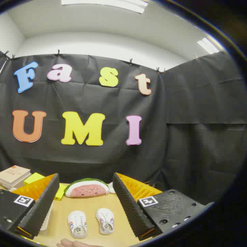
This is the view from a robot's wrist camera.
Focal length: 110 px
The vector from the wooden table @ <90, 206> to the watermelon-slice cushion @ <86, 188> has a length of 139 mm.
The vector from the spot at pixel <157, 169> to the spot at pixel <139, 85> has a length of 1017 mm.
The vector from the spot at pixel <158, 59> to the spot at pixel <103, 183> has a length of 1823 mm.
The vector from the spot at pixel <133, 130> to the spot at pixel <28, 95> has a length of 999 mm.
In this image, the depth of the wooden table @ <90, 206> is roughly 433 mm.
Of the spot at pixel <76, 112> and the spot at pixel <103, 183>, the one sitting further away is the spot at pixel <76, 112>.
The watermelon-slice cushion @ <86, 188> has a depth from the camera of 525 mm.
